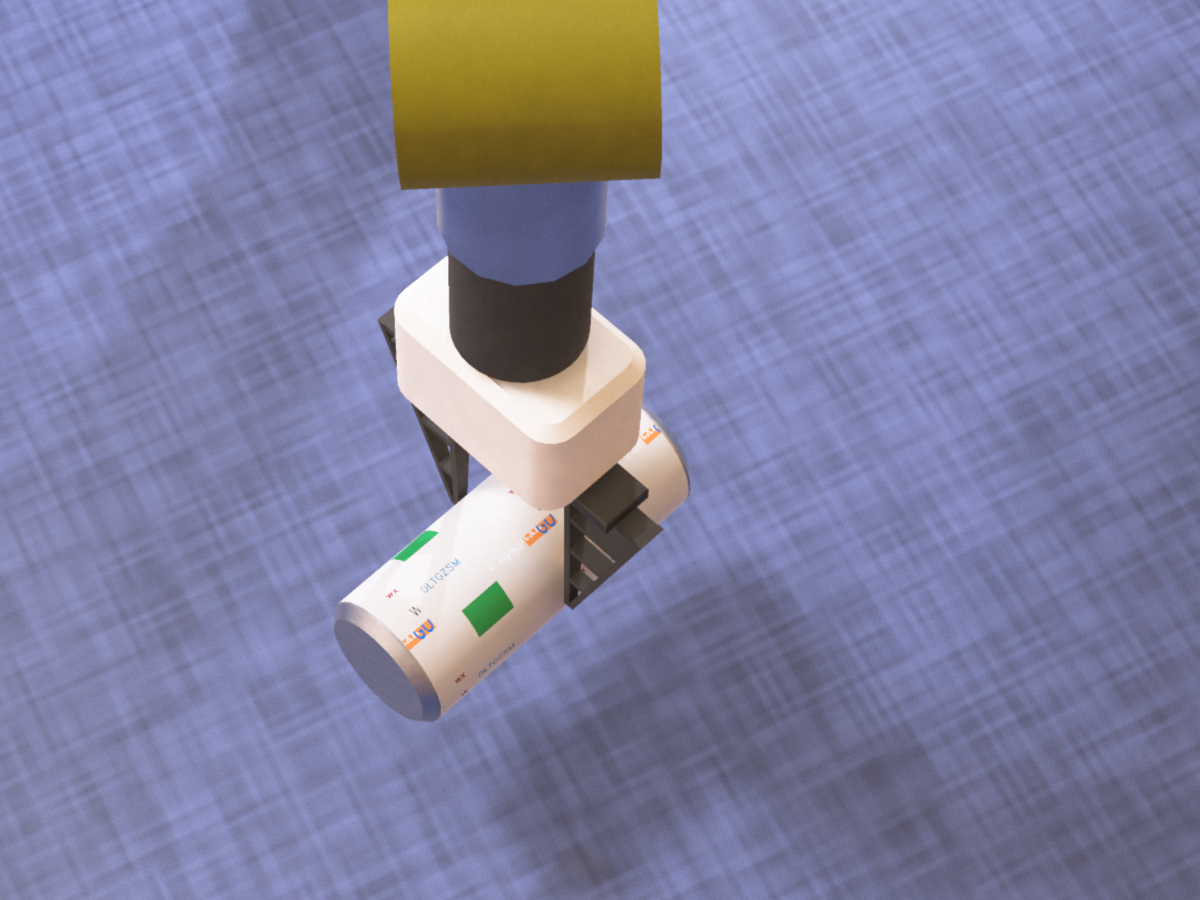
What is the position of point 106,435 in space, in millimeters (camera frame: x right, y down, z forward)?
(-200, -6, 1142)

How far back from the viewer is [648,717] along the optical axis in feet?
3.563

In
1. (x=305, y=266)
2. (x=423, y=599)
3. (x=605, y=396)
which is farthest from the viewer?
(x=305, y=266)

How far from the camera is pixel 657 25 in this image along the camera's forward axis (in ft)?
2.417

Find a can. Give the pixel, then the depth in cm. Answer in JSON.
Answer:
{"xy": [479, 586], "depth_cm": 96.8}

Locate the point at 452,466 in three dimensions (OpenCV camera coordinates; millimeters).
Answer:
(-52, 6, 986)

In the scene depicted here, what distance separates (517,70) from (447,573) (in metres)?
0.273

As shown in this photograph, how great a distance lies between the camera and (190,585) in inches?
43.76

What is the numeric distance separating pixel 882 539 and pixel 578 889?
18.8cm

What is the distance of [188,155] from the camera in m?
1.203

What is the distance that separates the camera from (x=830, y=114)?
3.975ft

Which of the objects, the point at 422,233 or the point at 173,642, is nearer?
the point at 173,642

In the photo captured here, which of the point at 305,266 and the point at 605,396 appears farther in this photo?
the point at 305,266

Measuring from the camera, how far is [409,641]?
3.133 feet

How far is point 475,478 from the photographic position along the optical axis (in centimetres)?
113.3

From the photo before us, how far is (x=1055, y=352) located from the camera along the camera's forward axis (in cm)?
115.8

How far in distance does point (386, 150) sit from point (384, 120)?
1.5cm

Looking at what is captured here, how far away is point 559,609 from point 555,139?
11.22 inches
